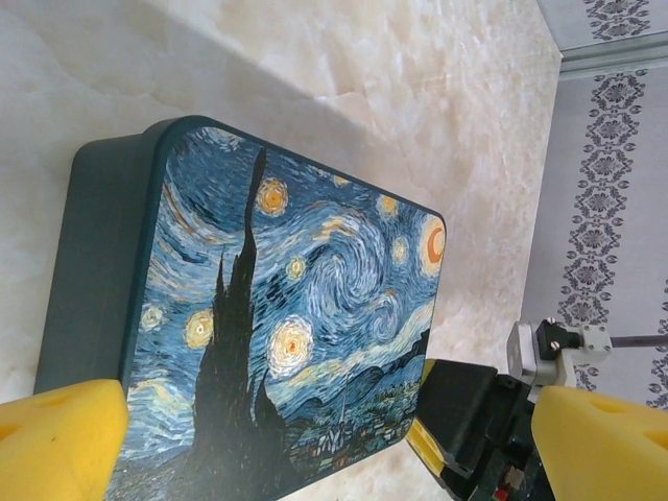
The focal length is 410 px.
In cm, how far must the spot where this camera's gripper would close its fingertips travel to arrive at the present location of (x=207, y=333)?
4.8

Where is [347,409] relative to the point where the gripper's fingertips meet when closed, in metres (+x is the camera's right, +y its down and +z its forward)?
(0.008, 0.035, 0.088)

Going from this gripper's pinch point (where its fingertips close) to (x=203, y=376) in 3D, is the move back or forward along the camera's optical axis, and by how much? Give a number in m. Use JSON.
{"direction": "forward", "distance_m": 0.030}

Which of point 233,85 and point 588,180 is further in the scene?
point 588,180

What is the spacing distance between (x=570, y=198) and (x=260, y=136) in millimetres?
640

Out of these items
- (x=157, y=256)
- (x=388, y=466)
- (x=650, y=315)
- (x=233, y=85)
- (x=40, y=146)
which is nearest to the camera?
(x=157, y=256)

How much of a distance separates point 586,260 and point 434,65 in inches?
18.93

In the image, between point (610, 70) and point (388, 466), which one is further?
point (610, 70)

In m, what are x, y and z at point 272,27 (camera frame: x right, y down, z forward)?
(-0.029, -0.121, 0.218)

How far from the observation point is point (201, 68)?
191 mm

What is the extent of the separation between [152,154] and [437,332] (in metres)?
0.368

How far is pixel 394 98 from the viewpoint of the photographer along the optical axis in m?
0.310

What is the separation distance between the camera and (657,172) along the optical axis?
0.614 meters

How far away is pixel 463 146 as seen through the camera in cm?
41.1

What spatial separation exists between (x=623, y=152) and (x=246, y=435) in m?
0.741

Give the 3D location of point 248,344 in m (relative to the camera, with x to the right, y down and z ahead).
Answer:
(-0.026, 0.030, 0.135)

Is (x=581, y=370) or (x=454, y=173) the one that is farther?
(x=581, y=370)

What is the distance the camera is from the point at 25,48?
0.141 metres

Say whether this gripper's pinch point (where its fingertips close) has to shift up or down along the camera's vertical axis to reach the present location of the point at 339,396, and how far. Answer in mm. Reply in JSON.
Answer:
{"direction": "down", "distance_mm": 27}

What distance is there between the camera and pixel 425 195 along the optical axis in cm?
36.4

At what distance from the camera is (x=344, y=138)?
27.3 cm

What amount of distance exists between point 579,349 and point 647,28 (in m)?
0.608

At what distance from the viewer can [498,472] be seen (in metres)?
0.216

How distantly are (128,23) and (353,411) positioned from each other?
0.190 metres

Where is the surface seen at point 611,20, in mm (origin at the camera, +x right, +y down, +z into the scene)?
(418, -344, 598)

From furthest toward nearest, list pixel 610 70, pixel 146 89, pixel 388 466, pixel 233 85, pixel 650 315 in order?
pixel 610 70 → pixel 650 315 → pixel 388 466 → pixel 233 85 → pixel 146 89

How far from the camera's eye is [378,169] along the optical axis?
30.6cm
